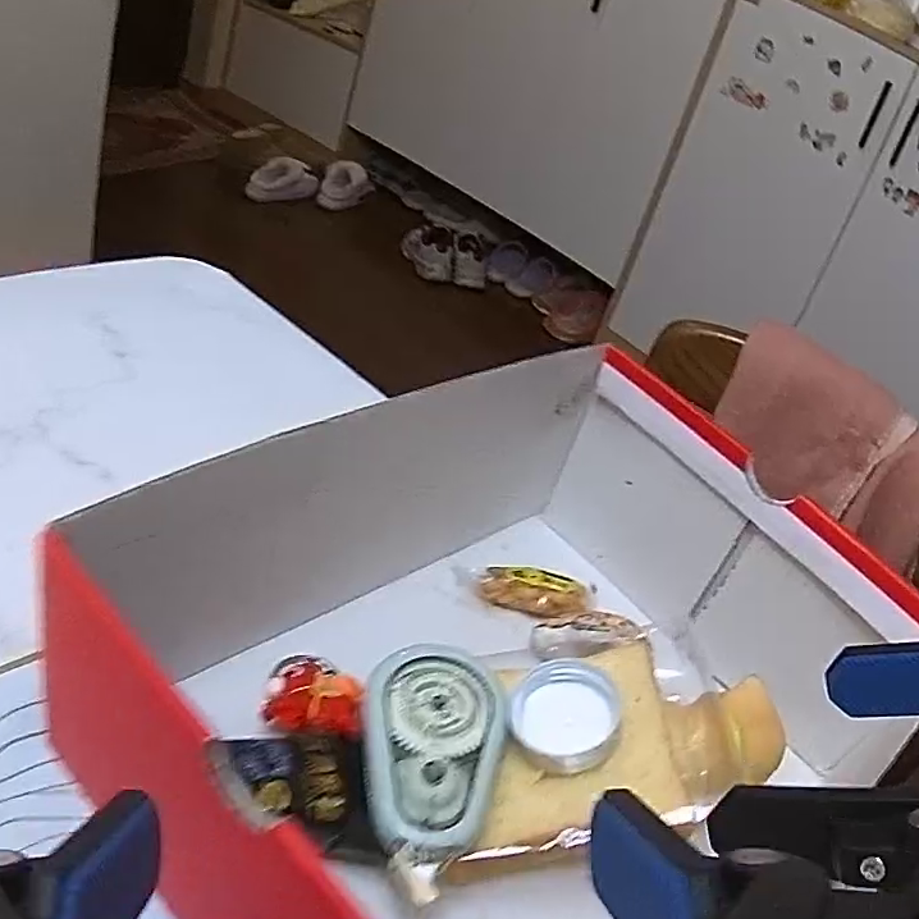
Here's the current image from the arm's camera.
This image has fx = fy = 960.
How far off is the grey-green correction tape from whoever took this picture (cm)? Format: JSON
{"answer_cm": 32.4}

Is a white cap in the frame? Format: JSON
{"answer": true}

